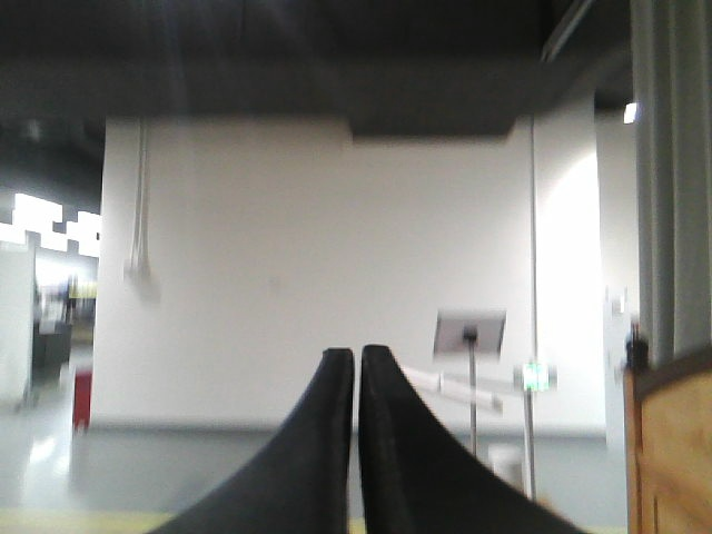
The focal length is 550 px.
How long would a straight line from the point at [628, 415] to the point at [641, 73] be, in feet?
3.1 feet

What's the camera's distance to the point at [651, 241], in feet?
5.1 feet

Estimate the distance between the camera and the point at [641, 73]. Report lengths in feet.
5.2 feet

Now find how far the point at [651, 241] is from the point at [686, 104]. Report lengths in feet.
1.2 feet

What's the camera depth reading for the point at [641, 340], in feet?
4.8 feet

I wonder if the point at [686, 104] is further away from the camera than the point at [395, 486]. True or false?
true

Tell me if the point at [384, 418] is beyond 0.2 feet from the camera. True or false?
true

